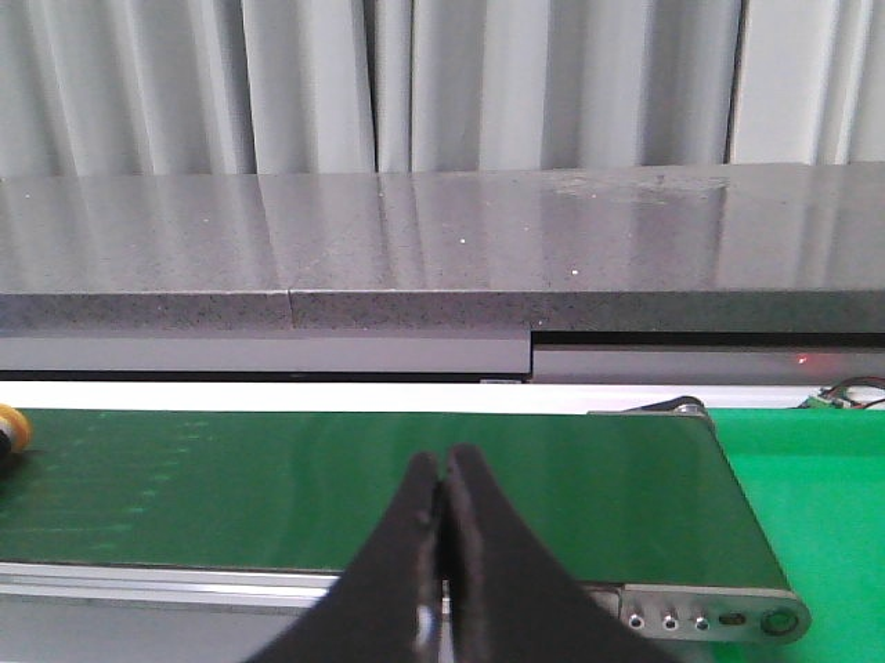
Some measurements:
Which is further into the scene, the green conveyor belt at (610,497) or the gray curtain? The gray curtain.
